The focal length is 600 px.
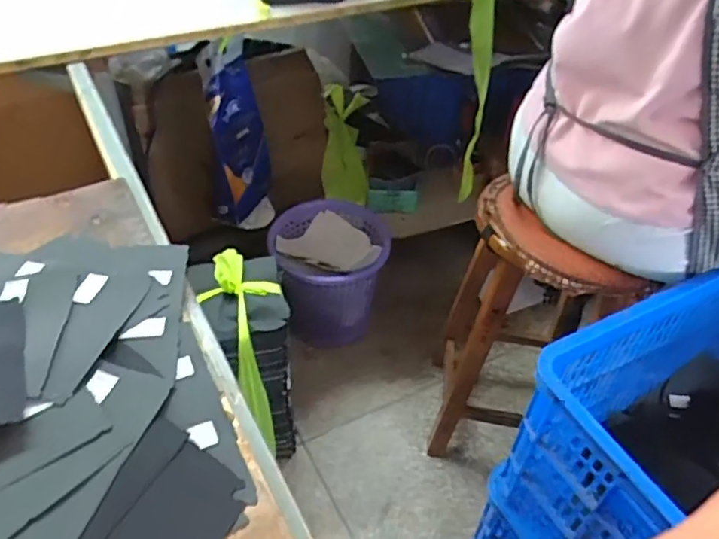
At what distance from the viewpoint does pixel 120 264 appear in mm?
593

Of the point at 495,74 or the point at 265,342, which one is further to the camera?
the point at 495,74

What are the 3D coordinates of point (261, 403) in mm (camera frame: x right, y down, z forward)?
(-191, 262, 1150)

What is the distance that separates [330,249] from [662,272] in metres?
0.853

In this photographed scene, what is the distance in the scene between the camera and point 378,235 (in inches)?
60.82

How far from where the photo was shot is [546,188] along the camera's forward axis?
89.4 cm

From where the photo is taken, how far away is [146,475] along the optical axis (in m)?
0.419

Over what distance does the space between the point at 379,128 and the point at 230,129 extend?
0.683 m

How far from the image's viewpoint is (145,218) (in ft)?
2.201

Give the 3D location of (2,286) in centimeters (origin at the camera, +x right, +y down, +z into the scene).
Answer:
(-34.3, 1.6, 55.5)

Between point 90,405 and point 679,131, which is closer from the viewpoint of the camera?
point 90,405

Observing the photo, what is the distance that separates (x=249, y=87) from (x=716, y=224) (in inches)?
42.07

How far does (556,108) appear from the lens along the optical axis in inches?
32.87

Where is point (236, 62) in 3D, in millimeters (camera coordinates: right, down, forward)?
(-289, -483, 1377)

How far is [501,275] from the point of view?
954 millimetres

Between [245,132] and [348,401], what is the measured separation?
701mm

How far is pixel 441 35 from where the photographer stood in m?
1.744

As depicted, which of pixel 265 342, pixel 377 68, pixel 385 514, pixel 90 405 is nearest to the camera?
pixel 90 405

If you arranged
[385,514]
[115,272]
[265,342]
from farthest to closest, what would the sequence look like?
1. [385,514]
2. [265,342]
3. [115,272]

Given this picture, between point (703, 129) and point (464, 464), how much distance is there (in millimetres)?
847

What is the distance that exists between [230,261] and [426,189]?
684 mm

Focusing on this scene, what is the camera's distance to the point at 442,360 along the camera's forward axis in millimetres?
1465
